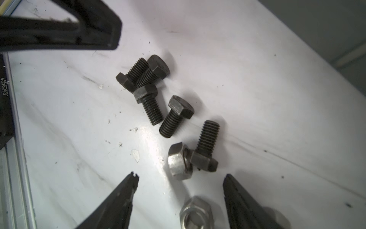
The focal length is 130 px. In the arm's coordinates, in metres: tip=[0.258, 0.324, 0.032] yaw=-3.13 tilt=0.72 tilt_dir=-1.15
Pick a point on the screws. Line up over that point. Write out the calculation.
Screws: pixel (151, 108)
Going straight down, the gripper lands at: (177, 181)
Offset right in the picture ≈ -0.026 m
Offset up in the picture ≈ 0.053 m
Picture right, in the arm's axes = (cos(yaw), sin(yaw)) = (cos(-3.13), sin(-3.13)) = (-1.000, -0.012)
Picture up, in the arm's axes = (-sin(yaw), cos(yaw)) = (0.012, -1.000)
Move = offset right × picture right + offset up × picture up = -0.026 × (-1.000, -0.012) + 0.053 × (0.012, -1.000) = (0.027, -0.053) m
Target = tip + move = (0.258, 0.324) + (0.027, -0.053) = (0.285, 0.271) m
Length of the move = √(0.027² + (-0.053)²) = 0.059 m
Lined up before moving (within 0.02 m)? 0.059 ≥ 0.02, so no
